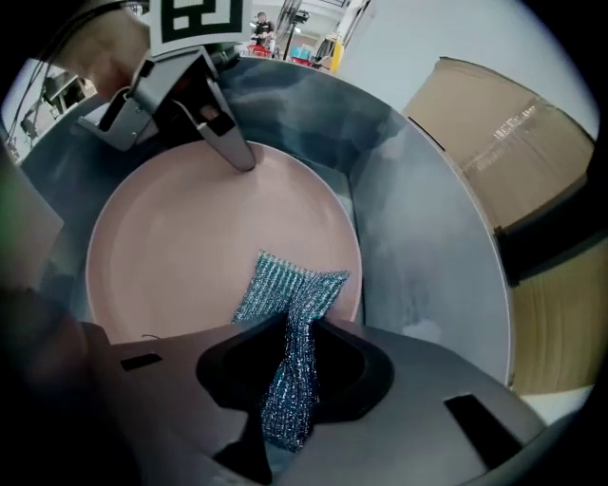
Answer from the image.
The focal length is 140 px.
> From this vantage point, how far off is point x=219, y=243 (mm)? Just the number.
128
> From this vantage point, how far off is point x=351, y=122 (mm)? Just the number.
157
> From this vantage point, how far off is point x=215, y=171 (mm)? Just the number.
137
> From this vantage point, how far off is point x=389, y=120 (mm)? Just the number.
130
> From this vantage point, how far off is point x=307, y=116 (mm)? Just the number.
156
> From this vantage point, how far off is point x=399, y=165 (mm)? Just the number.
120
